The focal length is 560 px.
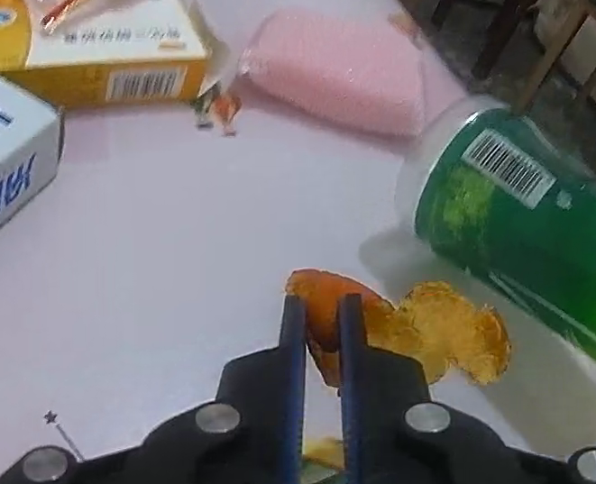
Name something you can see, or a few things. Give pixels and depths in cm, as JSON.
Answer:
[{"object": "bottle", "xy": [547, 235], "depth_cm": 18.2}, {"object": "pink sponge", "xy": [340, 64], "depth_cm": 28.8}, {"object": "yellow carton", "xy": [87, 55], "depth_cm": 22.8}, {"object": "pink table", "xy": [142, 235], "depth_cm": 21.7}]

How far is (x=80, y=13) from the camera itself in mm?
240

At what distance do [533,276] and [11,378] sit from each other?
0.601ft

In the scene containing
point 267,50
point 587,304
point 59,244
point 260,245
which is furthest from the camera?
point 267,50

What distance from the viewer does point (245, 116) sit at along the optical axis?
28.3 cm

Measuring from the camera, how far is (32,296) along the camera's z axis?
0.183m

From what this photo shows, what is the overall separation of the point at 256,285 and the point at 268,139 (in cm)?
9.1

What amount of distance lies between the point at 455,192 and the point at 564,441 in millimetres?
121

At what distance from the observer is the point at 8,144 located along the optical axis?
0.179 meters

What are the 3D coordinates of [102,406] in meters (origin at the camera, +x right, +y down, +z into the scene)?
(-0.064, 0.055, 0.169)

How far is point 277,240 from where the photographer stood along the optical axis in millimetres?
238

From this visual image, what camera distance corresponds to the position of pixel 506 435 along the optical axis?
20.6 centimetres

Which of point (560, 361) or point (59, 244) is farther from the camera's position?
point (560, 361)

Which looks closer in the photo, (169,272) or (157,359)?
(157,359)

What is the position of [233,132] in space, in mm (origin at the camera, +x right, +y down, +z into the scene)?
(-32, -55, 273)

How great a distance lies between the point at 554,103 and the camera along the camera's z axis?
4.980ft

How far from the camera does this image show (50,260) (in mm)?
196

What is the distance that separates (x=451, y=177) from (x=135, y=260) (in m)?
0.124
